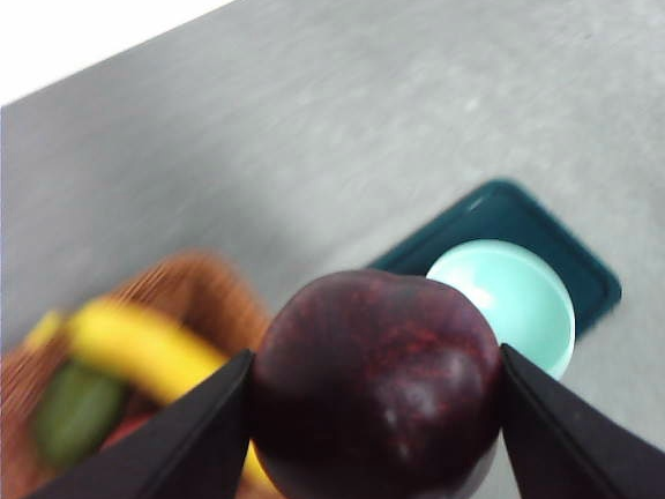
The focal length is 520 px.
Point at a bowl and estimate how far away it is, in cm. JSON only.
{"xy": [514, 300], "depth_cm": 44.6}
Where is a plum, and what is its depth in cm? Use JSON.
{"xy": [375, 402], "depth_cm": 9.0}
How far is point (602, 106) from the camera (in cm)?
58.1
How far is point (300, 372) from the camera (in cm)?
9.6
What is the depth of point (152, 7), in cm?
55.0
